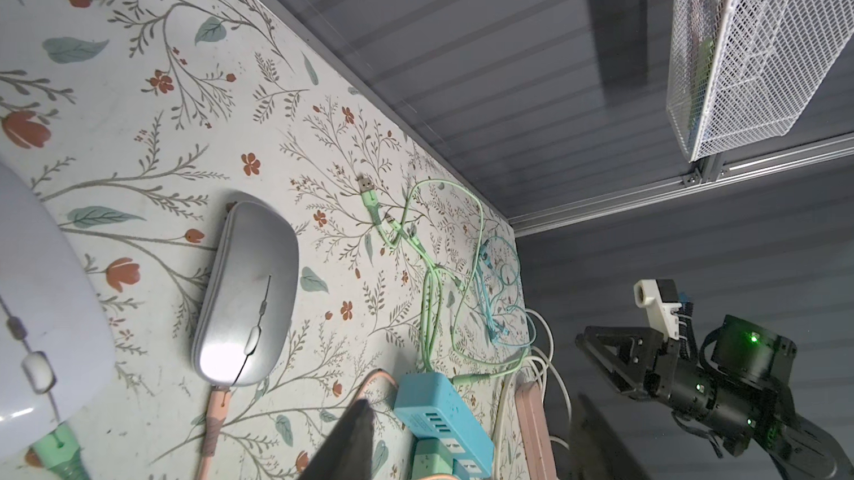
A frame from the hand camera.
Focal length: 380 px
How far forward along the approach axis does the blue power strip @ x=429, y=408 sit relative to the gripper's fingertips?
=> Roughly 165mm.
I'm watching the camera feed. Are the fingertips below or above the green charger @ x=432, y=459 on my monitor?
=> Above.
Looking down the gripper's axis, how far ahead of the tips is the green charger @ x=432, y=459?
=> Roughly 156mm.
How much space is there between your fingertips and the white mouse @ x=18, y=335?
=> Roughly 180mm.
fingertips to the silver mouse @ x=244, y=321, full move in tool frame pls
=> Left by 135mm, then down by 77mm, then forward by 111mm.
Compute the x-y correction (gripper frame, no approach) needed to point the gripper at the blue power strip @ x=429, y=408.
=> Left by 35mm, then down by 225mm.
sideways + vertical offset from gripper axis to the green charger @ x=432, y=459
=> Left by 34mm, then down by 284mm.
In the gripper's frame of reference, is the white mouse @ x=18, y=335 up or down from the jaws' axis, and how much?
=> Down by 21mm.
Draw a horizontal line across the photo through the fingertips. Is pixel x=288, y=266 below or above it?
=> Above.
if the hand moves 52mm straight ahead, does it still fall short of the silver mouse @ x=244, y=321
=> Yep.
